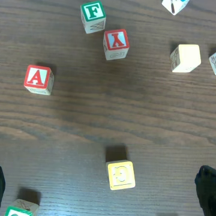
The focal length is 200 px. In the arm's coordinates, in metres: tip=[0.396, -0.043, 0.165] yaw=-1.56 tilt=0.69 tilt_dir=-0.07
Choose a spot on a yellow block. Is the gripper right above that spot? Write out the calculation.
Yellow block: pixel (120, 176)
Going straight down, the gripper lands at: (88, 162)
Error right in the image ≈ 0.038 m
Error up in the image ≈ -0.014 m
Image right, in the arm's axes = (cos(yaw), sin(yaw)) = (cos(-1.56), sin(-1.56)) = (0.011, -1.000)
Image up, in the arm's axes = (-sin(yaw), cos(yaw)) = (1.000, 0.011)
Move = error right · image right + error up · image up = 0.038 · (0.011, -1.000) + (-0.014) · (1.000, 0.011) = (-0.014, -0.038) m
New position = tip + move = (0.396, -0.043) + (-0.014, -0.038) = (0.382, -0.081) m
Distance to move = √((-0.014)² + (-0.038)²) = 0.040 m
Lined up (within 0.02 m)? 0.040 ≥ 0.02, so no
